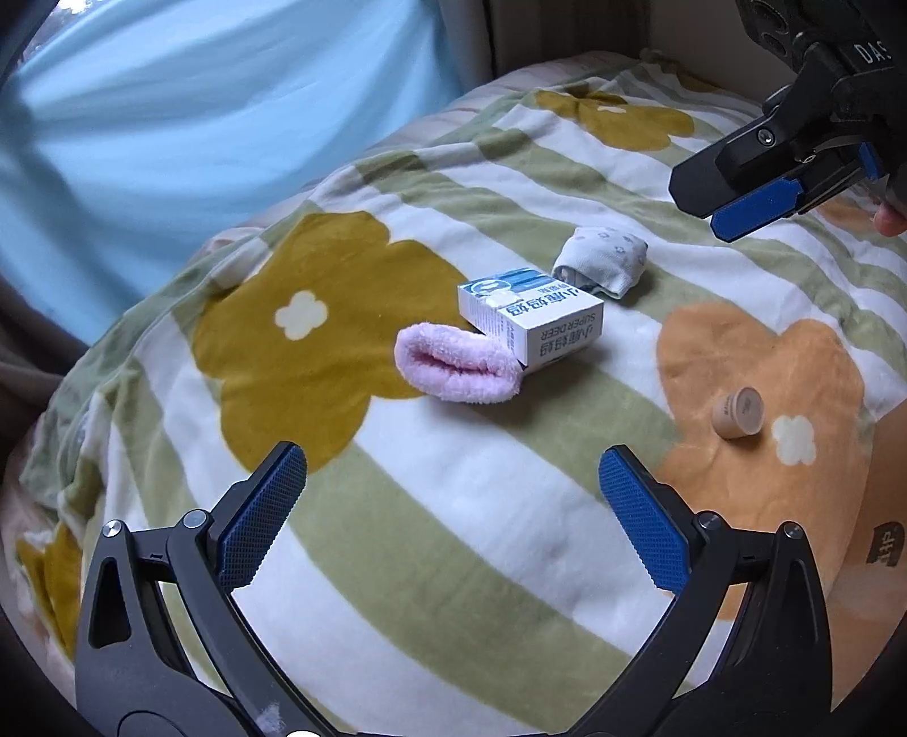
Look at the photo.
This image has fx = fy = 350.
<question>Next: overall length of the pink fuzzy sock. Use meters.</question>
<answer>0.08</answer>
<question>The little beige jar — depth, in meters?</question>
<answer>0.17</answer>
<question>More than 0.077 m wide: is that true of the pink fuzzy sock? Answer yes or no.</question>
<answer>no</answer>
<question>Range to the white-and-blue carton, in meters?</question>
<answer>0.19</answer>
